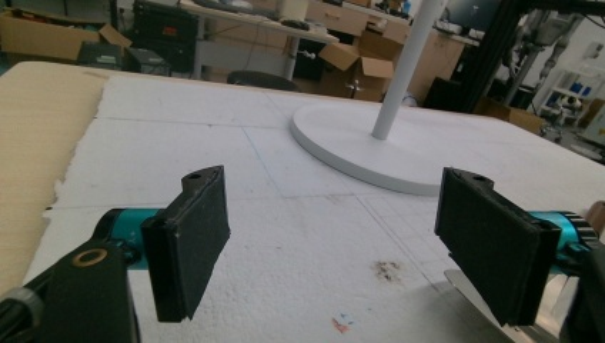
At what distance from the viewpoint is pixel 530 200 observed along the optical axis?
33.7cm

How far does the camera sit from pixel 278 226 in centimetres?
20.3

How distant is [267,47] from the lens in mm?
2124

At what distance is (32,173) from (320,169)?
21.4 cm

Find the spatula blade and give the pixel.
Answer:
[470,290]

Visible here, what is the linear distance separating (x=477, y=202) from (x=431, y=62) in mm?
3585

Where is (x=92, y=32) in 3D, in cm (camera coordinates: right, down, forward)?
(-130.6, -86.3, 190.4)

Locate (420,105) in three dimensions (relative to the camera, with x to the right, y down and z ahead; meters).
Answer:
(1.283, -0.725, 3.375)

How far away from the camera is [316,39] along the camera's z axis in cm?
162.0

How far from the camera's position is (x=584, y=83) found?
170.13 inches

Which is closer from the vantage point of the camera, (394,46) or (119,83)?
(119,83)

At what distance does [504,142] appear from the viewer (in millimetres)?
541

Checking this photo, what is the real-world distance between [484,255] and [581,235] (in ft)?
0.069

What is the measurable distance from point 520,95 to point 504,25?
2.620 metres

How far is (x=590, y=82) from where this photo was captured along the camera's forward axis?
4.277m

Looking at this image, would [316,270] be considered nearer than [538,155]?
Yes

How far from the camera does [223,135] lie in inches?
11.82
